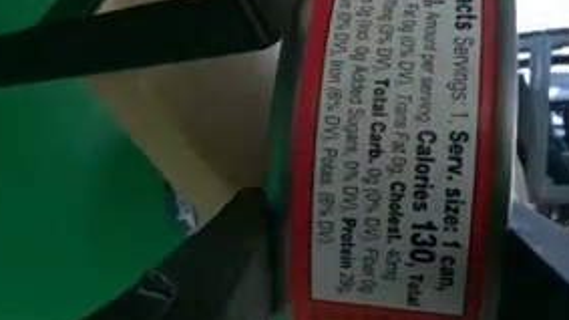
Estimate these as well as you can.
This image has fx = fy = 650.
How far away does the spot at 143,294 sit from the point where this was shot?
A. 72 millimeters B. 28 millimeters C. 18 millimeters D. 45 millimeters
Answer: A
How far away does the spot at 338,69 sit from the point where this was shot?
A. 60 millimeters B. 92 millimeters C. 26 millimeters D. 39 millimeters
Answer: B
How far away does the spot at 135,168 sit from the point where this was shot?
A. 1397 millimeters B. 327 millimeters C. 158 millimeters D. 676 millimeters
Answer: B
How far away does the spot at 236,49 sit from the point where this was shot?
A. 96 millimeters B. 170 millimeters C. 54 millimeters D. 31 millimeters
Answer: A
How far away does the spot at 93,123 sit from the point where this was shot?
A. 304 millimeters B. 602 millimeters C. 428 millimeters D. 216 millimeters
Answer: A
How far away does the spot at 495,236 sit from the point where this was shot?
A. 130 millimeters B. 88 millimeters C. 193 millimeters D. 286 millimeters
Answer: B
